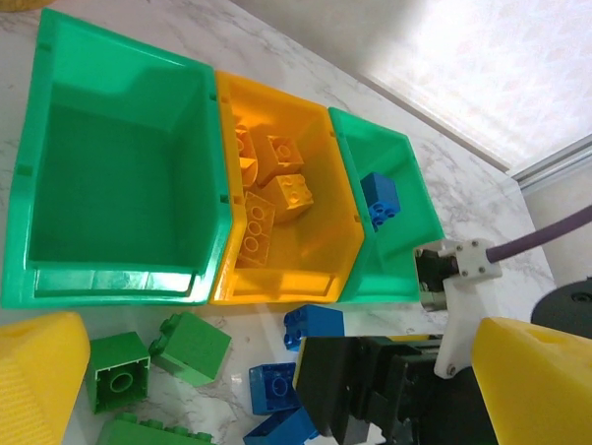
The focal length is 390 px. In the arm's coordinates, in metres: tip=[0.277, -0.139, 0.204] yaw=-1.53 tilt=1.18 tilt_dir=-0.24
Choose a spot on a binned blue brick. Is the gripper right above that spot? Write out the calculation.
Binned blue brick: at (381, 196)
Where the gripper would land: (105, 406)
Gap right in the picture ≈ 0.197 m
Gap up in the picture ≈ 0.197 m
Picture right, in the arm's axes = (cos(yaw), sin(yaw)) = (cos(-1.53), sin(-1.53)) = (0.041, -0.999)
Picture up, in the arm's axes = (-sin(yaw), cos(yaw)) = (0.999, 0.041)
Move = gap right × picture right + gap up × picture up = 0.197 × (0.041, -0.999) + 0.197 × (0.999, 0.041) = (0.205, -0.189) m
Target = tip + move = (0.277, -0.139) + (0.205, -0.189) = (0.482, -0.328) m
Distance to move = √(0.205² + (-0.189)²) = 0.279 m
Lined up (within 0.02 m)? 0.279 ≥ 0.02, so no
